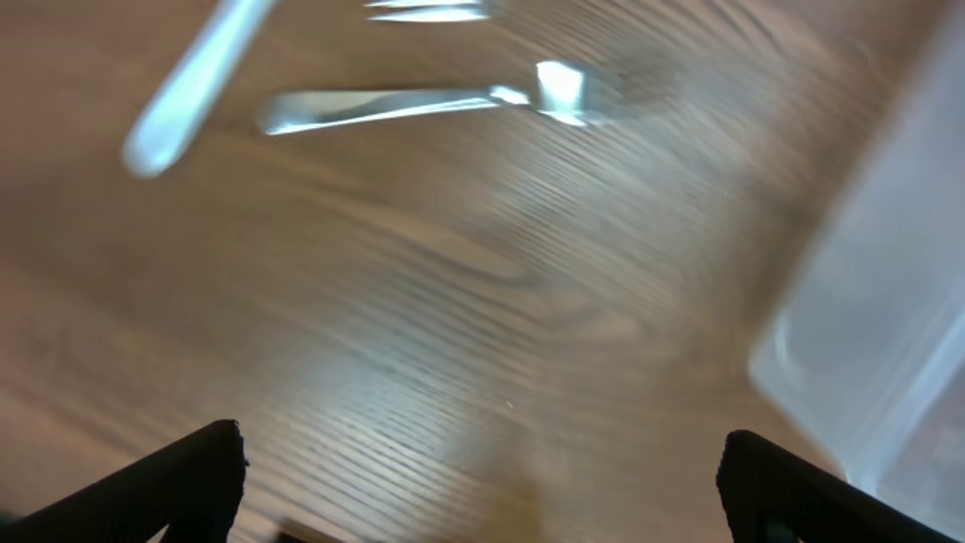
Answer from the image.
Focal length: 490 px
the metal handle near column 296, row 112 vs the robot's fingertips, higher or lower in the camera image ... higher
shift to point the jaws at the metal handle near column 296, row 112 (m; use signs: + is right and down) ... (-0.089, -0.039)
